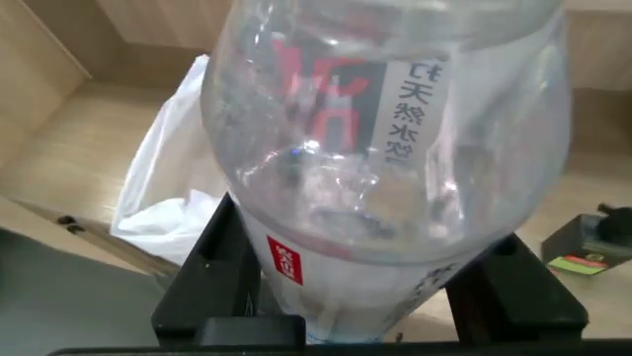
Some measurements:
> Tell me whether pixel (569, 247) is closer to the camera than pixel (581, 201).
Yes.
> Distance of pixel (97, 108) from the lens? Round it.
Seen from the camera, pixel (97, 108) lies at a depth of 74 cm.
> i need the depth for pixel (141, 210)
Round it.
Pixel (141, 210) sits 48 cm from the camera.
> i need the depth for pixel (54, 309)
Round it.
Relative to the camera, pixel (54, 309) sits at a depth of 119 cm.
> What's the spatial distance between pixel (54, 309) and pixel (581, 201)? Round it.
The vector from pixel (54, 309) to pixel (581, 201) has a length of 162 cm.
